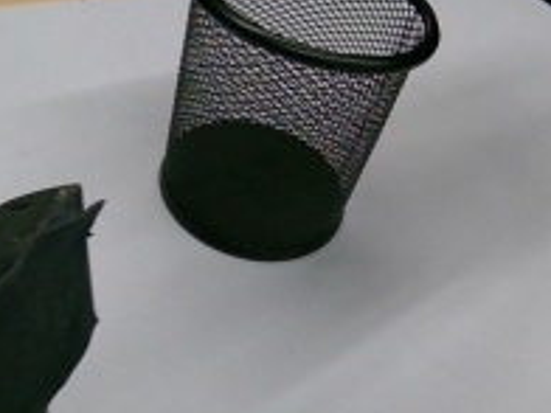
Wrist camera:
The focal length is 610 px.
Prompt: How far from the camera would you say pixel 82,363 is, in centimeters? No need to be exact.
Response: 20 cm

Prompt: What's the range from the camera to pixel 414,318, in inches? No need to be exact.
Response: 10 in

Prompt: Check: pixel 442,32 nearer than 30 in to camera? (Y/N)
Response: Y

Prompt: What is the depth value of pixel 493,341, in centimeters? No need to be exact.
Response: 25 cm

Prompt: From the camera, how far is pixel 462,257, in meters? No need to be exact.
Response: 0.28 m

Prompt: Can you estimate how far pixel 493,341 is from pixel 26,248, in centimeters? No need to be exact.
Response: 22 cm

